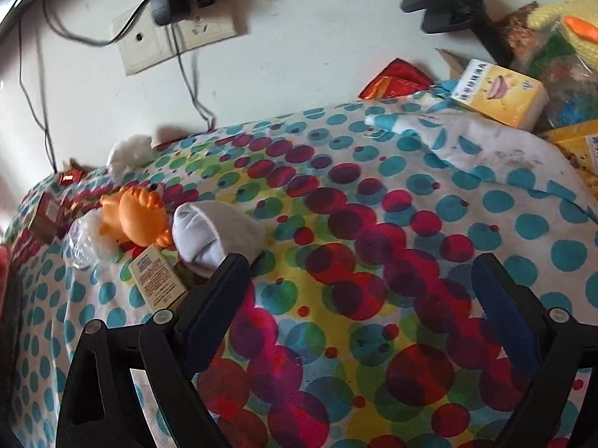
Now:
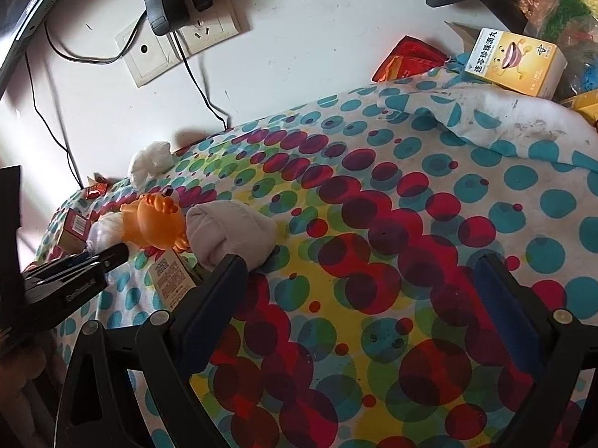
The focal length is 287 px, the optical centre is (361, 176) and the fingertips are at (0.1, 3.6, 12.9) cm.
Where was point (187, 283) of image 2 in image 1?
[173, 281]
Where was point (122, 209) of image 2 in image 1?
[102, 200]
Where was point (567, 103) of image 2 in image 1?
[545, 136]
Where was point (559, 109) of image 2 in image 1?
[538, 141]
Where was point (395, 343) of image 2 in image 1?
[381, 347]
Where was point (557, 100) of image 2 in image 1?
[536, 132]
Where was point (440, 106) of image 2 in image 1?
[426, 130]
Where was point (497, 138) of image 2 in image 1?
[477, 164]
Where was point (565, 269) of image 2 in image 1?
[538, 285]
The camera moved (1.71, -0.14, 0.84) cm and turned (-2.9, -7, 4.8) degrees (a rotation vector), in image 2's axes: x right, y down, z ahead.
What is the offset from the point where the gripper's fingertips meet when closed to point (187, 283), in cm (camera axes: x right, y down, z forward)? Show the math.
Match in image 1: (173, 281)
Lens distortion: noticeable, but triangulation still works here
Corrected for the turn = (173, 281) rotated by (2.9, 7, -4.8) degrees = (230, 271)
Parallax in x = 230 − 187 = 43 px
Pixels from centre = 230 − 361 = -131 px
Depth = (focal length × move right − pixels from centre × move ahead) / parallax = (287 × 1.71 − (-131) × 0.84) / 43 = (490.77 − (-110.04)) / 43 = 600.81 / 43 = 14.0 cm
Right of the camera ≈ -10.4 cm
Down from the camera ≈ 6.4 cm
Offset = (right, down, depth) − fingertips = (-10.4, 6.4, 14.0) − (0.1, 3.6, 12.9) = (-10.5, 2.8, 1.1) cm
Between the fingers? no
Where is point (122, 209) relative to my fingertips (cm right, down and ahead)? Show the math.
Match in image 1: (102, 200)
Lens distortion: too large to triangulate
Depth ≈ 19.8 cm
Right of the camera ≈ -22.5 cm
Down from the camera ≈ 3.1 cm
Offset = (right, down, depth) − fingertips = (-22.5, 3.1, 19.8) − (0.1, 3.6, 12.9) = (-22.6, -0.5, 6.9) cm
Between the fingers? no
